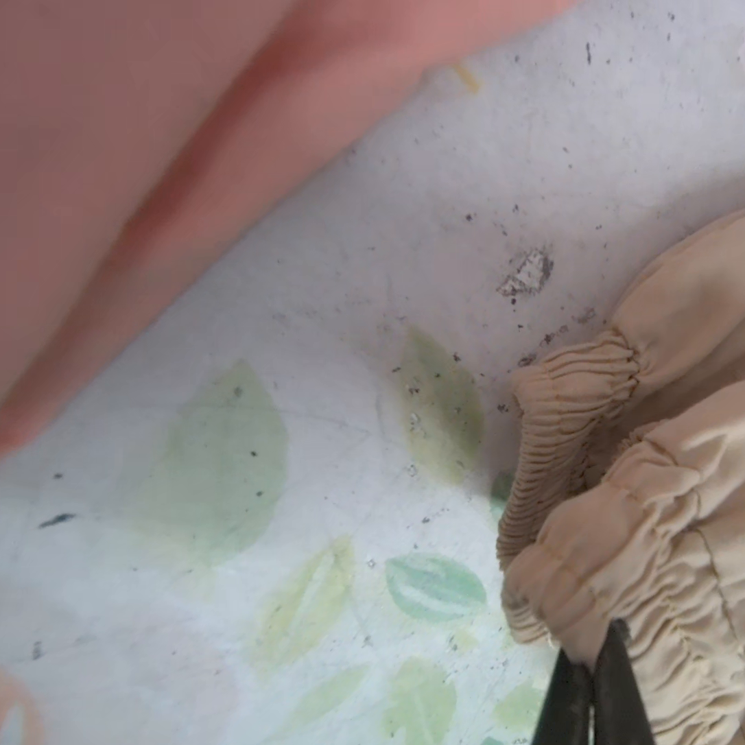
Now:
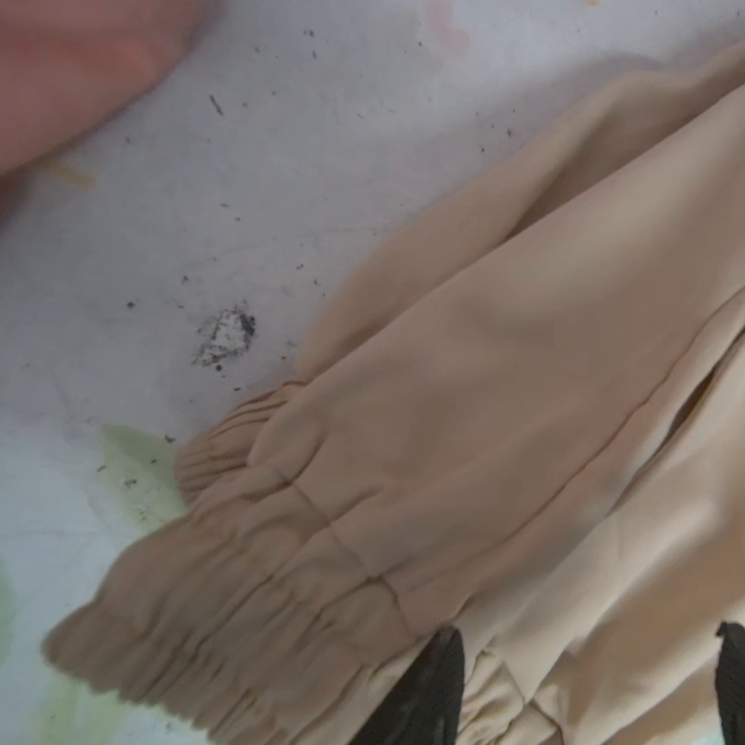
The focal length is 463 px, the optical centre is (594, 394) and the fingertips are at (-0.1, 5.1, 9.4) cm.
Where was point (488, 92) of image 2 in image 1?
out of view
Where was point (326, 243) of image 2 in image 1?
[622, 212]
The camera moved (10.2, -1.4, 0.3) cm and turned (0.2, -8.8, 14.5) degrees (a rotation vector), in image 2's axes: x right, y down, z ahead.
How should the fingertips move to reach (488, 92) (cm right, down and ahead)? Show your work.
In image 1: out of view, so can't triangulate
Depth by eye ≈ 16.1 cm
Right of the camera ≈ -3.7 cm
Down from the camera ≈ -9.8 cm
From the fingertips = (right, down, depth) - fingertips = (-3.7, -9.8, 16.1) - (-0.1, 5.1, 9.4) = (-3.6, -14.9, 6.7) cm
Between the fingers? no
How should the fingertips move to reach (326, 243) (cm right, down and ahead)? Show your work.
In image 1: (622, 212)
Lens distortion: small
Without the rotation = (622, 212) rotated by (-0.2, 8.8, -14.5) degrees = (646, 201)
Disparity in x = 646 - 326 = 320 px
Pixels from centre = 646 - 594 = 52 px
Depth = (focal length * move right - pixels from centre * move ahead) / disparity = (463 * 10.2 - 52 * 0.3) / 320 = (4722.6 - 15.6) / 320 = 4707 / 320 = 14.7 cm
Right of the camera ≈ -8.5 cm
Down from the camera ≈ -4.5 cm
From the fingertips = (right, down, depth) - fingertips = (-8.5, -4.5, 14.7) - (-0.1, 5.1, 9.4) = (-8.4, -9.6, 5.3) cm
Between the fingers? no
